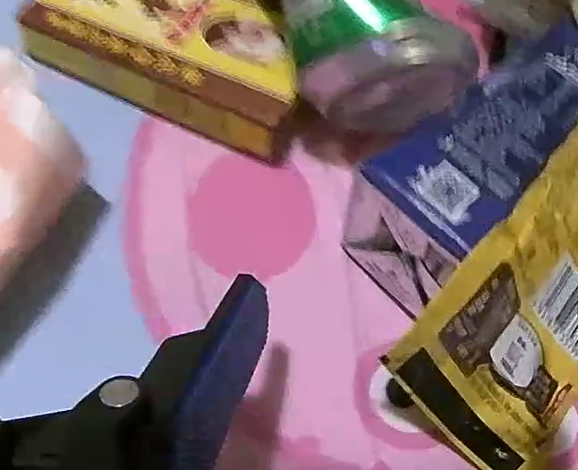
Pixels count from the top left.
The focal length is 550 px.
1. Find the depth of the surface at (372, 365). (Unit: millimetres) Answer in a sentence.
The distance from the camera to the surface at (372, 365) is 163 mm.
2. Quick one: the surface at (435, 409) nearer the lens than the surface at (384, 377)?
yep
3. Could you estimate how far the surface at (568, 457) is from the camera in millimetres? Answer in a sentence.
The depth of the surface at (568, 457) is 151 mm.
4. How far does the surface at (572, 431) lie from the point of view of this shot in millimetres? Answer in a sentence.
The estimated depth of the surface at (572, 431) from the camera is 155 mm.
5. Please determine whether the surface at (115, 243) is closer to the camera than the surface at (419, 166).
nope
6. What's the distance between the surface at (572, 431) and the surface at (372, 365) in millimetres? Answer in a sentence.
The actual distance between the surface at (572, 431) and the surface at (372, 365) is close to 70 mm.
